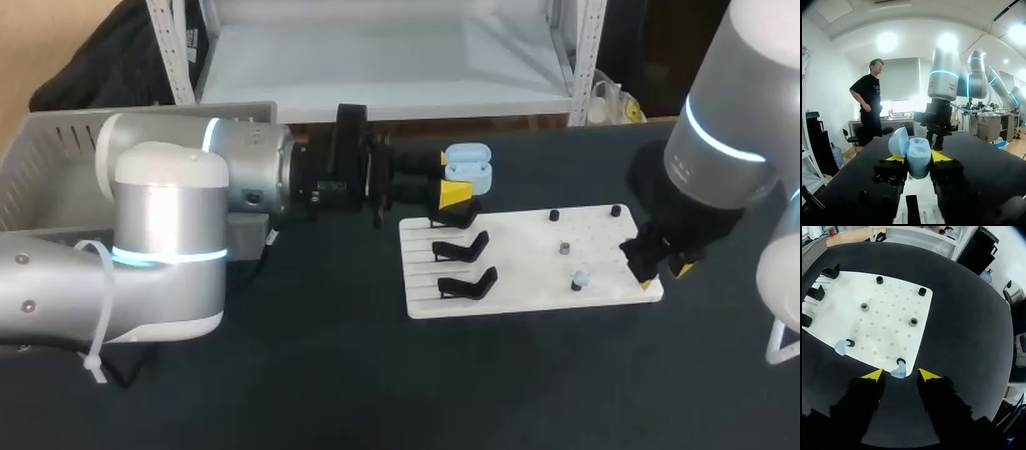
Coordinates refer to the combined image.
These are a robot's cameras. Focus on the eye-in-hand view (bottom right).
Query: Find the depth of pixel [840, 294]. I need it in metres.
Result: 0.14m
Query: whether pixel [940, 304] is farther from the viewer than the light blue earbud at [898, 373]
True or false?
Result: true
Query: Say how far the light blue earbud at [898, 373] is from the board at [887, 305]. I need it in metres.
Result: 0.11m
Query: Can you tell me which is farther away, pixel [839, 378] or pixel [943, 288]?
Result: pixel [943, 288]
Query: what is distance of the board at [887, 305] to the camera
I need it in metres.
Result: 0.15m
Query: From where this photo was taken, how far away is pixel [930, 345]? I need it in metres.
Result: 0.16m
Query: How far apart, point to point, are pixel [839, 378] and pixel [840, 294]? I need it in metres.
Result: 0.16m
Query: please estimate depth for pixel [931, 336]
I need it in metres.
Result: 0.16m
